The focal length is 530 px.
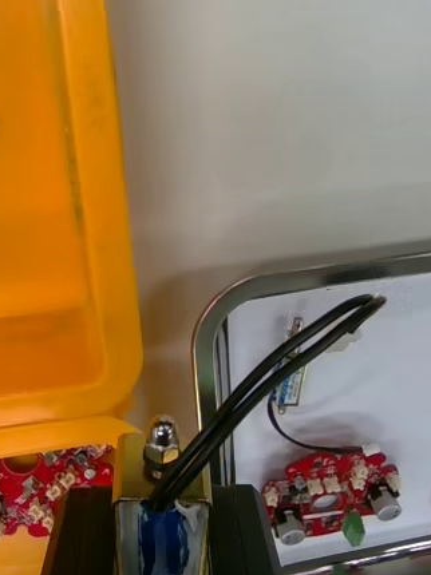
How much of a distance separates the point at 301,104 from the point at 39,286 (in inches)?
6.34

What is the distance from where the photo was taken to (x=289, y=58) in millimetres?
251

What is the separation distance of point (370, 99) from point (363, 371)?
15.9 cm

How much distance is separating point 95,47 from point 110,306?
0.314 feet

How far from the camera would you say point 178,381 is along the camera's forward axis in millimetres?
308

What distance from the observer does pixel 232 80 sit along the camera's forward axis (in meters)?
0.248

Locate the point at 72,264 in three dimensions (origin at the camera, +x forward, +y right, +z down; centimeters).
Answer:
(26.3, -7.3, -1.2)

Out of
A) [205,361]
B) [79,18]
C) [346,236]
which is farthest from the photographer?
[346,236]

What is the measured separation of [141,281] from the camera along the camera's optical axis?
0.278m

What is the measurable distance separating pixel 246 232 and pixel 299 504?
7.43 inches

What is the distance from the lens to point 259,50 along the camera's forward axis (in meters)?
0.246

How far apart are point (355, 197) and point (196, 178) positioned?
0.288 ft

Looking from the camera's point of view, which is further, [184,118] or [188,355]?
[188,355]

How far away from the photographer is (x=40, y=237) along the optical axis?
9.99 inches

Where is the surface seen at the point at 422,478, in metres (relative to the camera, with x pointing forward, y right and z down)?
(0.380, 0.140, 0.129)

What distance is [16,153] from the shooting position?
0.772ft

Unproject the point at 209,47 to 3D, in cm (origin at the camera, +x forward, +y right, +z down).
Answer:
(24.0, -0.3, -11.3)

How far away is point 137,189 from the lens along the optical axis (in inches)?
10.18

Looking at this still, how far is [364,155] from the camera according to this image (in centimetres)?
27.9

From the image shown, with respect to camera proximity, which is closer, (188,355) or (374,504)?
(188,355)

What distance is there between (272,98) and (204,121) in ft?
0.116

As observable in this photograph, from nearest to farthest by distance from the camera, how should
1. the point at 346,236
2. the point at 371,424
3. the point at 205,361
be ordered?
the point at 205,361 → the point at 346,236 → the point at 371,424

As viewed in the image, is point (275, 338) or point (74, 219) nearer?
point (74, 219)
